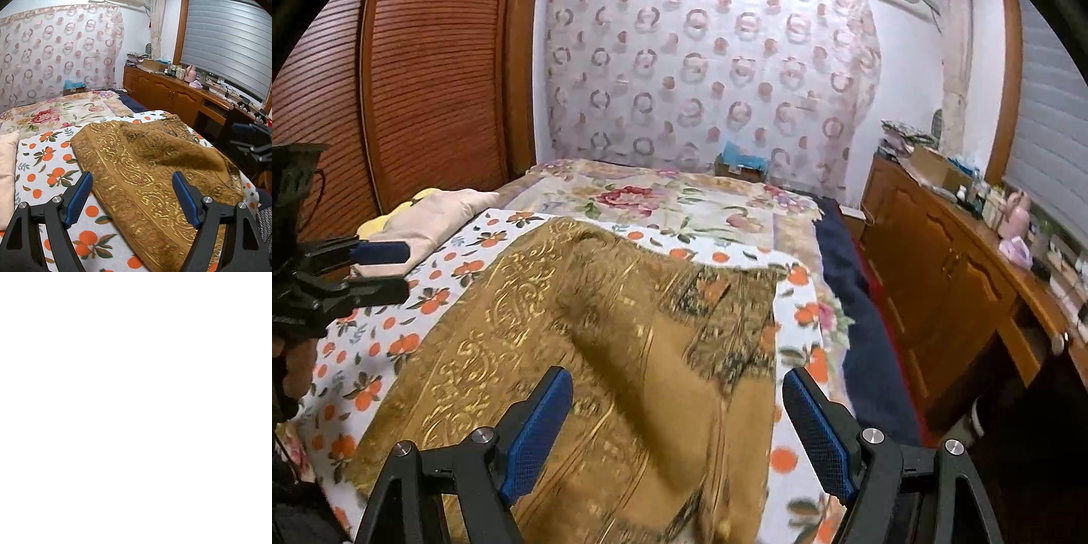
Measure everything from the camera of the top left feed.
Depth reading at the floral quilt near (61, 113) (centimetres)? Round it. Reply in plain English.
Around 81 centimetres.
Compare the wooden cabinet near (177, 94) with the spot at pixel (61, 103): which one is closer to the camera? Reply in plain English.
The spot at pixel (61, 103) is closest.
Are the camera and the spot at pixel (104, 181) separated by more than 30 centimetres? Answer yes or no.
No
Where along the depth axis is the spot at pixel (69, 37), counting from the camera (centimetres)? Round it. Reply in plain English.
125 centimetres, roughly.
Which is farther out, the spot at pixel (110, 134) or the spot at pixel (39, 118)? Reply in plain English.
My answer is the spot at pixel (39, 118).
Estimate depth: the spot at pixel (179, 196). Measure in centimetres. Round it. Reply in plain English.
It's 9 centimetres away.
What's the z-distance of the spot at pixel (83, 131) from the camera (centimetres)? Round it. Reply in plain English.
About 26 centimetres.
